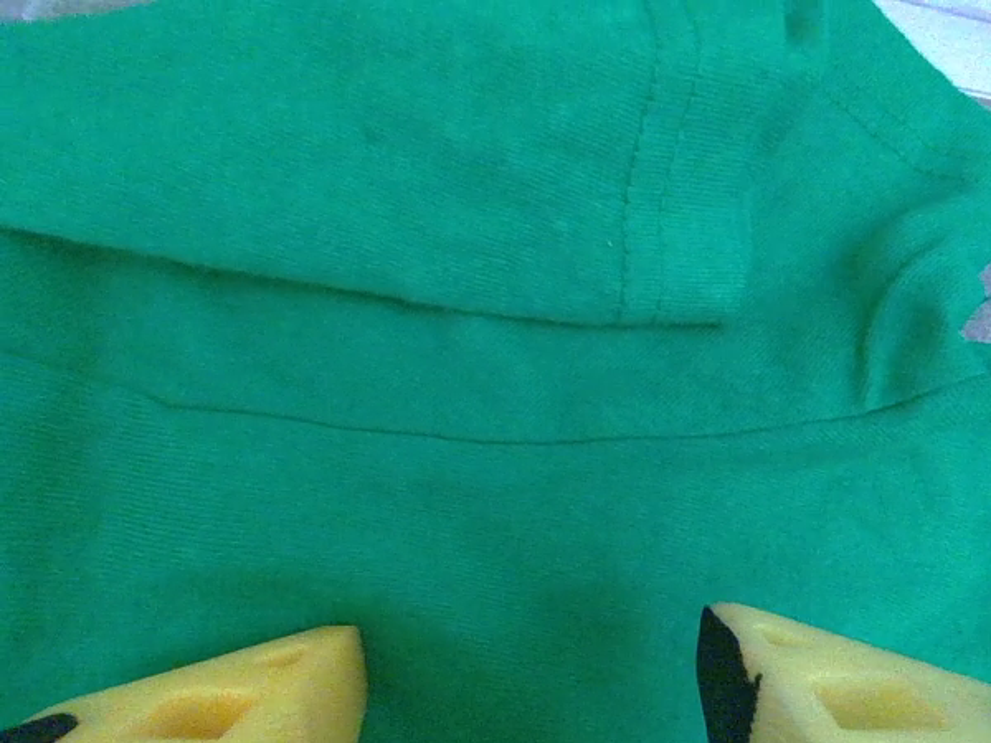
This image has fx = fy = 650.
(1) What about the green t-shirt seen at (496, 248), within 2 cm of the jaw tips?
Solution: No.
